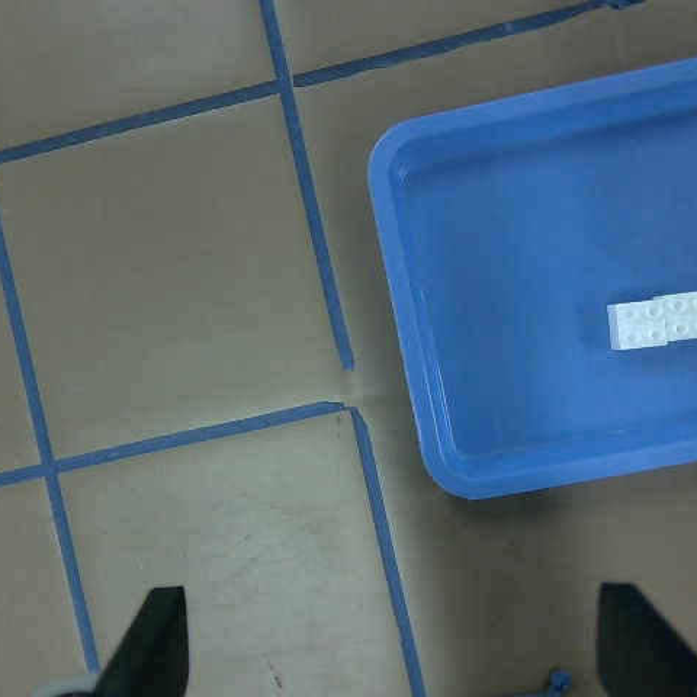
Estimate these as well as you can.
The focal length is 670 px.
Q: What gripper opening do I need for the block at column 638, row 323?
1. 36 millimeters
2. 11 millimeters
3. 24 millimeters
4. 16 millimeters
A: 1.
